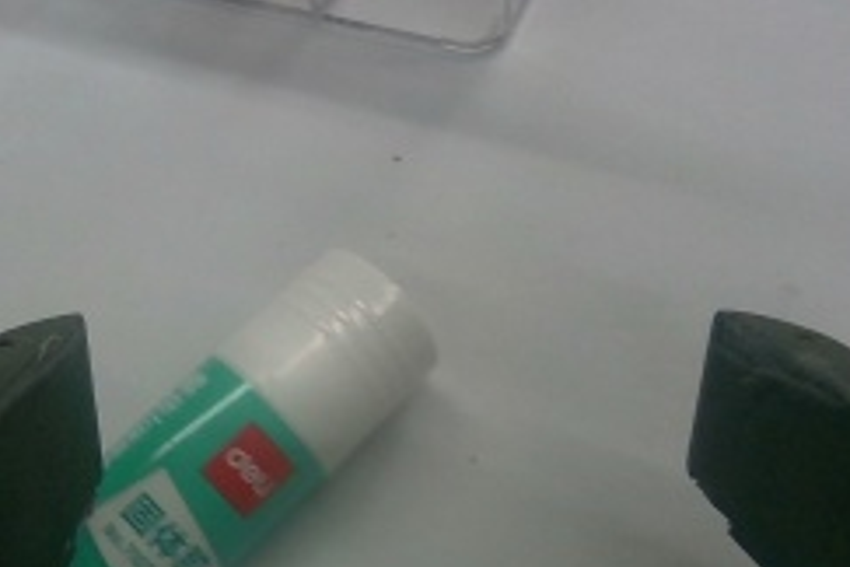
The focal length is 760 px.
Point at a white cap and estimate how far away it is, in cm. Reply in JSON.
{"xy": [334, 351], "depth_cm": 11.1}
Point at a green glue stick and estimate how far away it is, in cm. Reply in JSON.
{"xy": [215, 467], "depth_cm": 10.4}
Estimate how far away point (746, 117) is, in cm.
14.7
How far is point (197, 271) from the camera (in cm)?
14.8
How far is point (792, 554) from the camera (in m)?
0.08
